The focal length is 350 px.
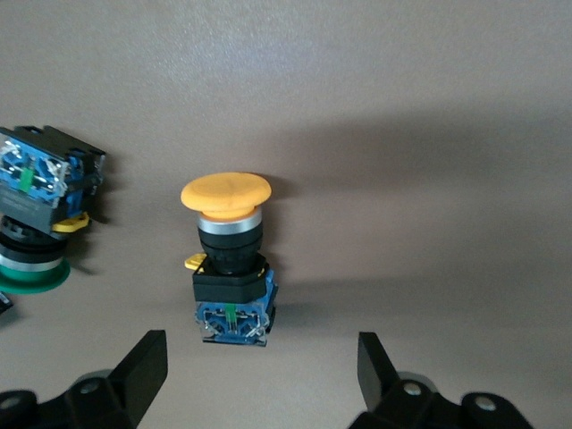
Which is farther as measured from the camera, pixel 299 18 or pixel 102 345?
pixel 102 345

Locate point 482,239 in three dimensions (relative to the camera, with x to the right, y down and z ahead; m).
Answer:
(0.092, 0.011, 0.163)

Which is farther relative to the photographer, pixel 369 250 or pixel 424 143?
pixel 369 250

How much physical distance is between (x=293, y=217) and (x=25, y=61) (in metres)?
0.15

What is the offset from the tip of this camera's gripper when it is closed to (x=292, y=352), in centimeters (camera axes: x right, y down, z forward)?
(1.3, 2.0, 3.7)

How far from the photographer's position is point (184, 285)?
196 mm

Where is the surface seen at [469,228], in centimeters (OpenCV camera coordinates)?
(8.6, 0.6, 16.3)

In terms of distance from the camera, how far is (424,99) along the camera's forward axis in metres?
0.15

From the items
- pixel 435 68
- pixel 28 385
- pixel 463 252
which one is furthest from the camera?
pixel 28 385

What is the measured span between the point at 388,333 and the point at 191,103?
156 mm

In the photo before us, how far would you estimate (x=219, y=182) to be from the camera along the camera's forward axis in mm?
154

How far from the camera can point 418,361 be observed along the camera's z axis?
0.19 metres

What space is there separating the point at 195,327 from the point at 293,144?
4.82 inches

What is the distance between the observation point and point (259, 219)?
15.5 cm

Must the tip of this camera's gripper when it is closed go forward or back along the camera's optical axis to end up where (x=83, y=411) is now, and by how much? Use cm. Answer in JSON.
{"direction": "back", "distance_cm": 6.7}

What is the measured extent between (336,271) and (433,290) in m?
0.05

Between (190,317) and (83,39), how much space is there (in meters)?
0.15

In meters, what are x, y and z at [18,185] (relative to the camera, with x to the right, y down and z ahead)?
(-0.121, -0.014, 0.154)

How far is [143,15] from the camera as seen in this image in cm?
15.1

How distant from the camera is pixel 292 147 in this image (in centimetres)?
16.2

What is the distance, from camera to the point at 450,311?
0.584 feet

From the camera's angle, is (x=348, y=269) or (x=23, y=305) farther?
(x=23, y=305)

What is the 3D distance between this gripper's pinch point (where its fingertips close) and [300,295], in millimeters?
34

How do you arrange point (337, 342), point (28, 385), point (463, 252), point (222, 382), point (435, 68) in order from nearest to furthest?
1. point (435, 68)
2. point (463, 252)
3. point (337, 342)
4. point (222, 382)
5. point (28, 385)

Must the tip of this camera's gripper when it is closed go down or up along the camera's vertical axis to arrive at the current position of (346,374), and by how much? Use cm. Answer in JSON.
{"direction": "down", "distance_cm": 3.2}

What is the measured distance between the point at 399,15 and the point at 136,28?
113 mm

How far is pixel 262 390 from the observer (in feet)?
0.70
